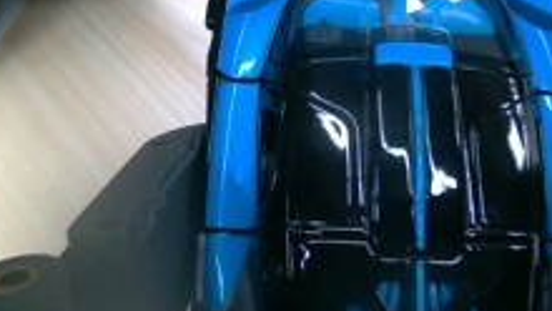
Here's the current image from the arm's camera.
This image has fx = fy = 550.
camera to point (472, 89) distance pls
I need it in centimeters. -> About 8 centimeters.
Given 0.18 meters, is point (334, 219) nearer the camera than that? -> yep
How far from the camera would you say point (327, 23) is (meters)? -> About 0.08 meters.
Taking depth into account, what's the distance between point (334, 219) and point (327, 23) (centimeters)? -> Just about 3 centimeters.
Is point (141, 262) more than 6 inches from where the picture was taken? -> nope
